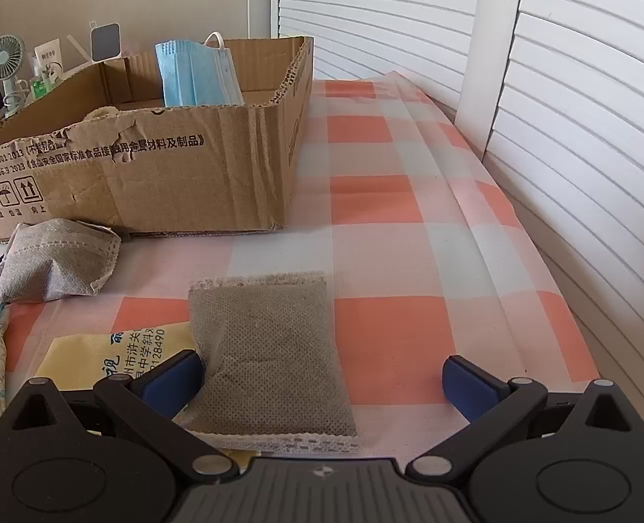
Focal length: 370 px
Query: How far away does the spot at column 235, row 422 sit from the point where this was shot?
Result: About 127 mm
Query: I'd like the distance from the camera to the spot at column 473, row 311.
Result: About 173 mm
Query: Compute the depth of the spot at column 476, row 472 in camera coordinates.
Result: About 52 mm
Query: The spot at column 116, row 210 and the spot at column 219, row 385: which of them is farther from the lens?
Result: The spot at column 116, row 210
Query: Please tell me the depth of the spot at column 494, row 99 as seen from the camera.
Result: About 308 mm
